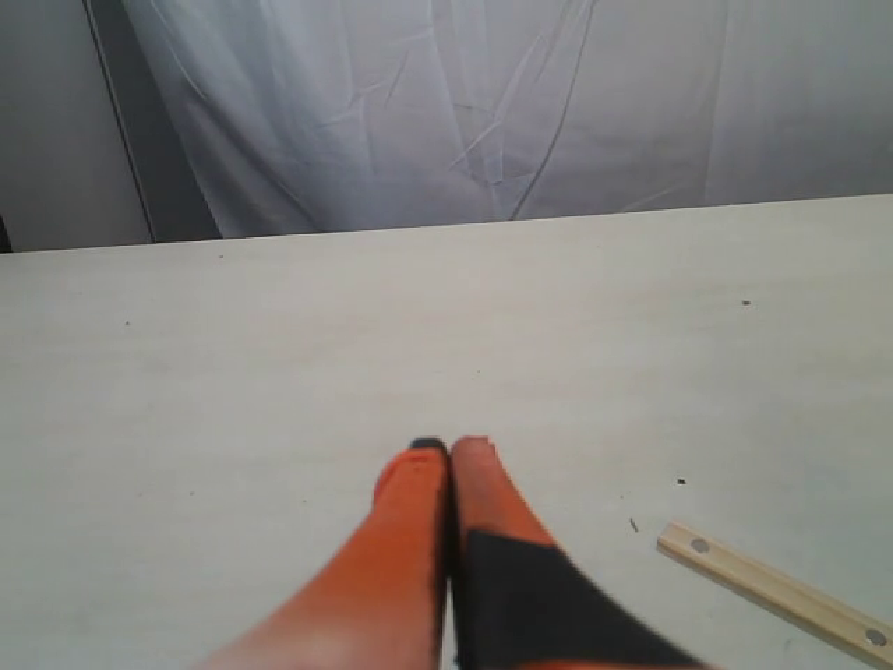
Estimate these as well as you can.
Need to align with the wooden stick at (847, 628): what's my horizontal and vertical correction? 171mm right, 163mm down
Estimate the camera's range to the wooden stick. About 297mm
